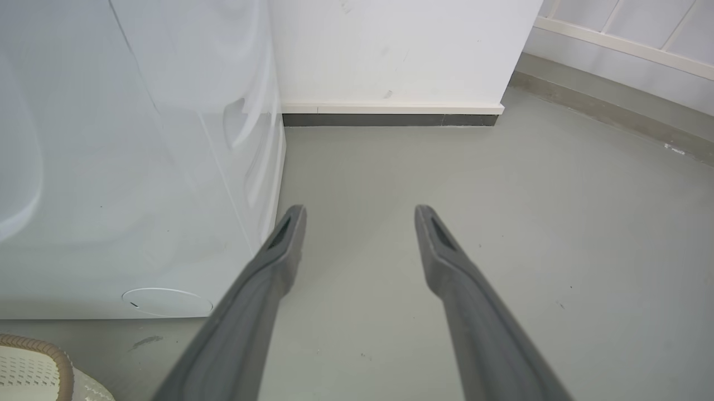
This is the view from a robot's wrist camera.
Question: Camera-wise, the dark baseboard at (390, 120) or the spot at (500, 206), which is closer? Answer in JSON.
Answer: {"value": "spot at (500, 206)"}

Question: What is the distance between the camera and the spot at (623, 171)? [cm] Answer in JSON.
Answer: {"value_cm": 79.4}

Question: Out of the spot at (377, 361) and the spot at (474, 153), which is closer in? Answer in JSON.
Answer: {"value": "spot at (377, 361)"}

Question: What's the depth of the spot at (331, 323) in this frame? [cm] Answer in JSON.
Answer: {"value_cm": 45.9}

